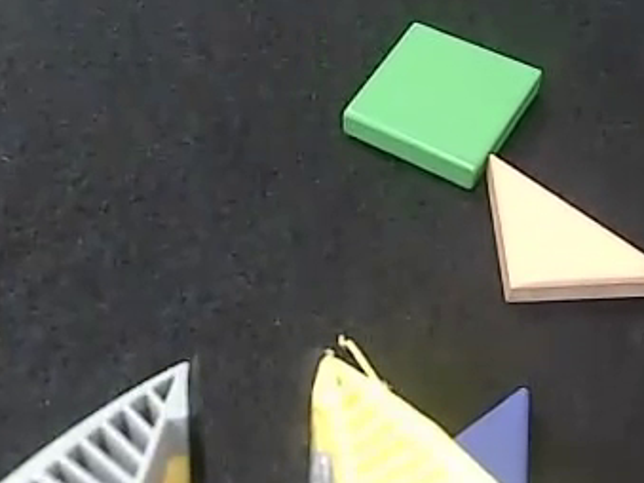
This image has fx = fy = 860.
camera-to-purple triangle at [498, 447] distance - 164 mm.
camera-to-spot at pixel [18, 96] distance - 225 mm.
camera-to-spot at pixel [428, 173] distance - 208 mm.
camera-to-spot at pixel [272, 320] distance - 189 mm.
